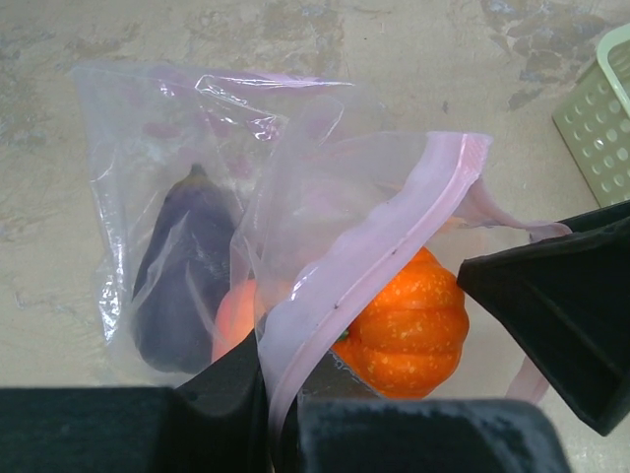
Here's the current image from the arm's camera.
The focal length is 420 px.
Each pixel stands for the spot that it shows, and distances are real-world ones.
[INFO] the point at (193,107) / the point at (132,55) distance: 82 millimetres.
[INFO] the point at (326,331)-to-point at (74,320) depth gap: 256 millimetres.
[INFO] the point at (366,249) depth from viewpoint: 88 millimetres.
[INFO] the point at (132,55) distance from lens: 381 millimetres.
